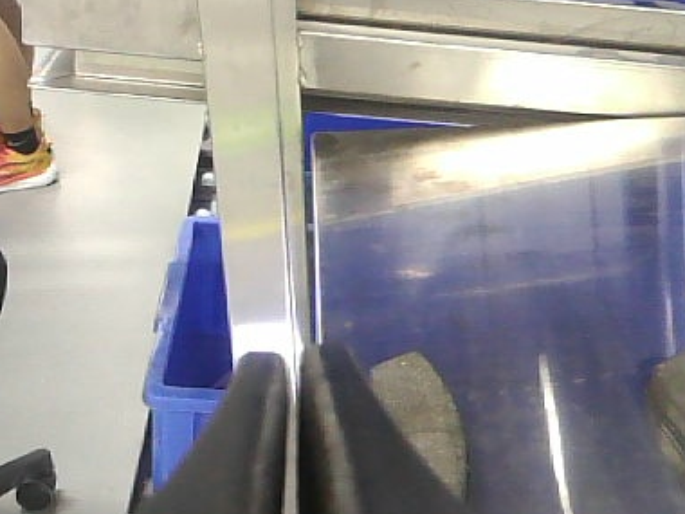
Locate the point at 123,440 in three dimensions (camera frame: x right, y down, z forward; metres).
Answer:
(-0.349, 0.291, 1.445)

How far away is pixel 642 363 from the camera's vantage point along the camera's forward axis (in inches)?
15.51

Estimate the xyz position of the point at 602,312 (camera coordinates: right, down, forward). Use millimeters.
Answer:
(118, 25, 425)

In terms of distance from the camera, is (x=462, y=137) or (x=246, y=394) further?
(x=462, y=137)

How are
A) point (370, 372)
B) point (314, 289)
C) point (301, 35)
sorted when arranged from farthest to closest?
1. point (301, 35)
2. point (314, 289)
3. point (370, 372)

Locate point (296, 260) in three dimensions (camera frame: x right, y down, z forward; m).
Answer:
(-0.034, 0.003, 0.657)

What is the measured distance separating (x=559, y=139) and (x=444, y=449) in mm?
315

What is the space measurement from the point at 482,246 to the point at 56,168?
1.97m

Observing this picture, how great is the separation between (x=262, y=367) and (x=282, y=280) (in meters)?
0.56

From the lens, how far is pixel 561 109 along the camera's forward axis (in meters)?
0.62

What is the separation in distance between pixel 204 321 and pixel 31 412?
61.7 cm

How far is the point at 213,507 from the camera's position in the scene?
8.3 cm

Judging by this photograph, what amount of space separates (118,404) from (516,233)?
3.779ft

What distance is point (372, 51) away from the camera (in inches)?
23.68

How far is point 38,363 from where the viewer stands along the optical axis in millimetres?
1605

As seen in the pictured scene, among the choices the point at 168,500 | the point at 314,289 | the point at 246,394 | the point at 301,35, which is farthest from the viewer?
the point at 301,35

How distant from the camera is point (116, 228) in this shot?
2.00 metres

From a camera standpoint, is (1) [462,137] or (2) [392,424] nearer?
(2) [392,424]

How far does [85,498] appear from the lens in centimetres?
134.4

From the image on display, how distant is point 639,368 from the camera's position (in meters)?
0.39

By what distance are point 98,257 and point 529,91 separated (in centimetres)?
144.2

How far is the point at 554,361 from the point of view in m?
0.40
